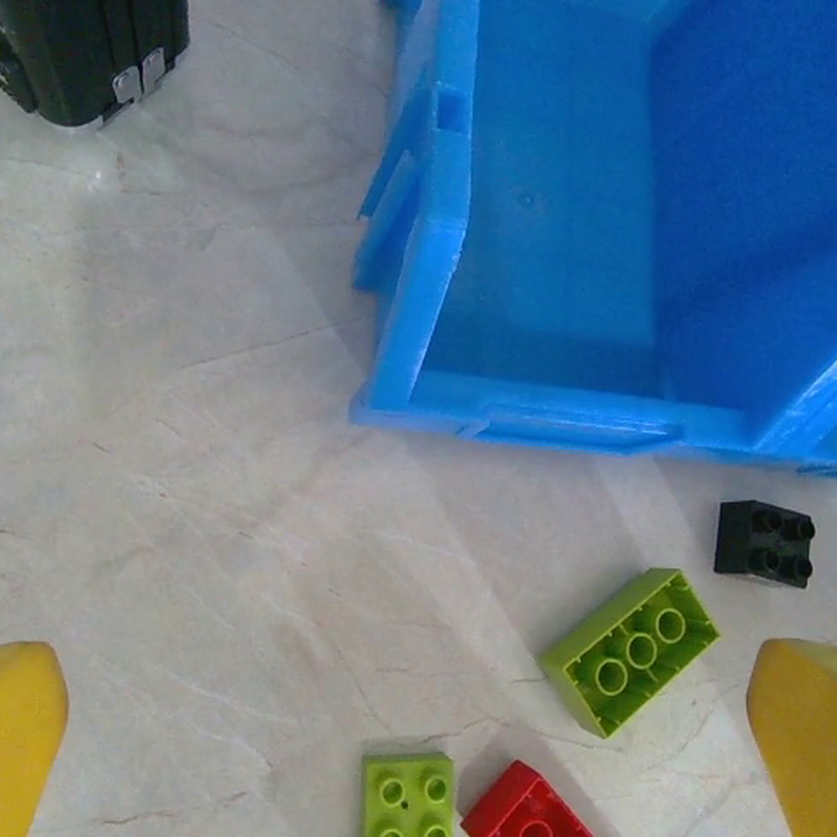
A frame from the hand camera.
Q: Suppose someone at the camera is told the black lego at column 766, row 541 is rightward of the green lego at column 635, row 649. Were they told the truth?
A: yes
Q: Told to pick the object farther right in the photo, which should the robot choose: the green lego at column 635, row 649 or the black lego at column 766, row 541?
A: the black lego
